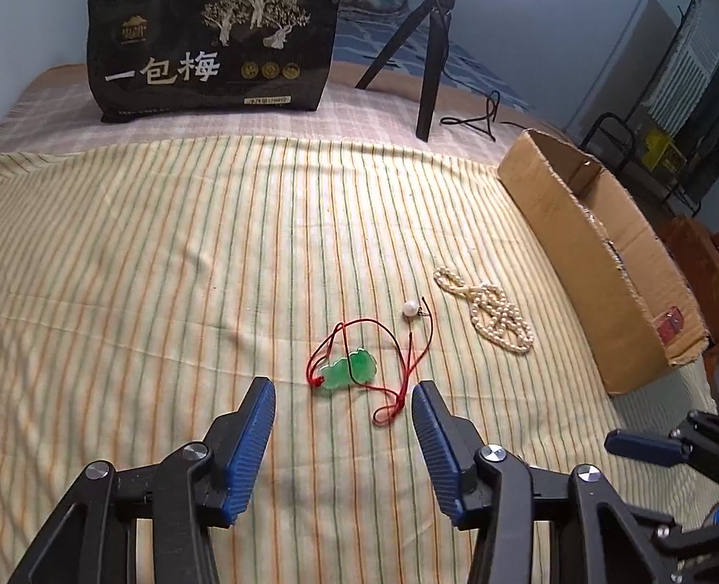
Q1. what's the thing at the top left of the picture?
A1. a black bag with printed writing

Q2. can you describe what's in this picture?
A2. a robot gripper reaches toward a few pieces of jewelry on a cloth, with an open cardboard box to the right and a black bag at the back.

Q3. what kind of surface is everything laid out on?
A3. a striped cloth

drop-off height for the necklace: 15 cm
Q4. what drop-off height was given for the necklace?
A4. 15 cm

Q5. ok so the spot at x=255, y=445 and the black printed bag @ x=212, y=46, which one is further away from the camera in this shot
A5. The black printed bag @ x=212, y=46.

